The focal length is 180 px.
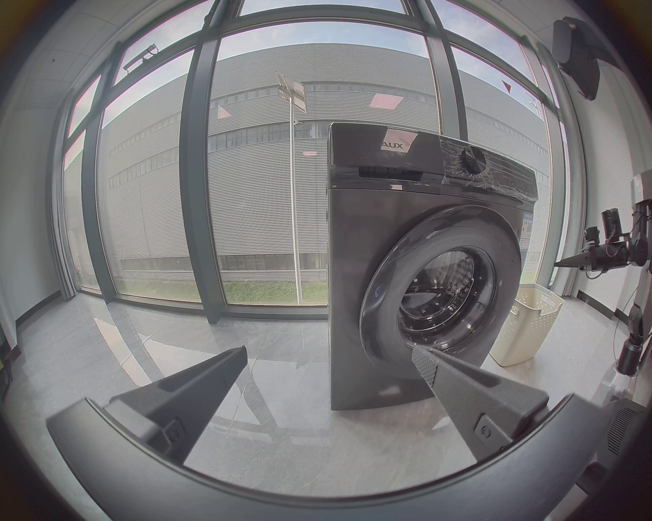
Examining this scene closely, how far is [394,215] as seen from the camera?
30.5 cm

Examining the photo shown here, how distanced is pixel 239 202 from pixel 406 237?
3.024 ft

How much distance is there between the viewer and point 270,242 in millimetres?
989

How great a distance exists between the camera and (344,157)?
0.267 meters

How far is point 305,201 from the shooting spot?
917 mm

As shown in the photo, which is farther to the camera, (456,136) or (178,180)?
(178,180)

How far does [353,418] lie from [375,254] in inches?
23.20

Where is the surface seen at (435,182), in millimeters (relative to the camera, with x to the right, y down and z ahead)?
(207, -145, 280)

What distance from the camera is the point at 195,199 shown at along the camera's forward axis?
0.799m

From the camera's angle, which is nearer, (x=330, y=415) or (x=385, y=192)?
(x=385, y=192)

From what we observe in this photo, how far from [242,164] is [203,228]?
424mm

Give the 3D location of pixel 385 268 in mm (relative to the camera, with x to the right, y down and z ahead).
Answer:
(113, 15, 319)

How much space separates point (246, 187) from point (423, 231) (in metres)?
0.923

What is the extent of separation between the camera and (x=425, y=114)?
0.743 m

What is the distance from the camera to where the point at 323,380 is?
65.2 centimetres

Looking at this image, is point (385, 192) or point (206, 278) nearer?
point (385, 192)

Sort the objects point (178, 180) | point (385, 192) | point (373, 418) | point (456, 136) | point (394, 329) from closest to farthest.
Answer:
point (385, 192) < point (394, 329) < point (373, 418) < point (456, 136) < point (178, 180)

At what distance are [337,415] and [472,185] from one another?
781 mm

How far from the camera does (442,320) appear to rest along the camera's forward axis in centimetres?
48.9

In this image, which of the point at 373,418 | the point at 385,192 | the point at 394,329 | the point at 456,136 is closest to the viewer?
the point at 385,192

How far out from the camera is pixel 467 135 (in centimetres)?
65.4

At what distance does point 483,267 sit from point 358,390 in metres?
0.505

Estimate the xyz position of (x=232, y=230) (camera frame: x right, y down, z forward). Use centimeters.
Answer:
(-54.4, -17.7, 96.7)
